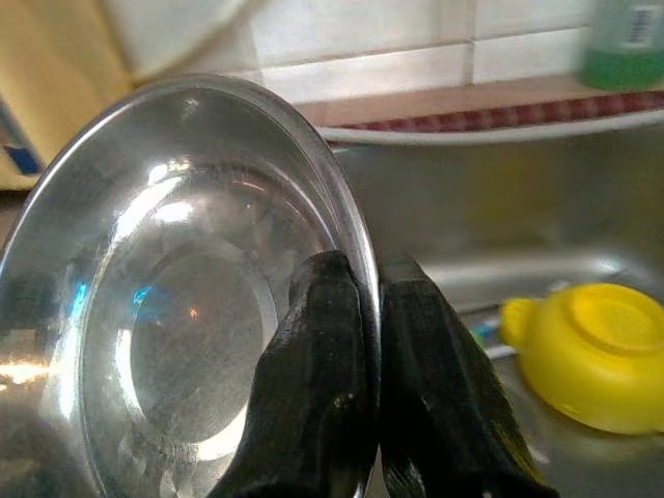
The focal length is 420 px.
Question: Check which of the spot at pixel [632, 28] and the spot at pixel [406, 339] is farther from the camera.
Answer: The spot at pixel [632, 28]

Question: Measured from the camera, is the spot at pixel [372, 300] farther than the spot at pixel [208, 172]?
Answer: No

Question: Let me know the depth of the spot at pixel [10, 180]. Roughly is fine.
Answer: 26 centimetres

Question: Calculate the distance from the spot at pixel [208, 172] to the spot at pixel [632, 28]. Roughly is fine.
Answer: 33 centimetres

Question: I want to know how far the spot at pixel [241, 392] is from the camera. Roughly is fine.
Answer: 13 centimetres

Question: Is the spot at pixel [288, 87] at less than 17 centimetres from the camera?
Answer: No

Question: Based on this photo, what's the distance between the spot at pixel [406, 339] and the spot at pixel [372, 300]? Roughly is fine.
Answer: 1 centimetre

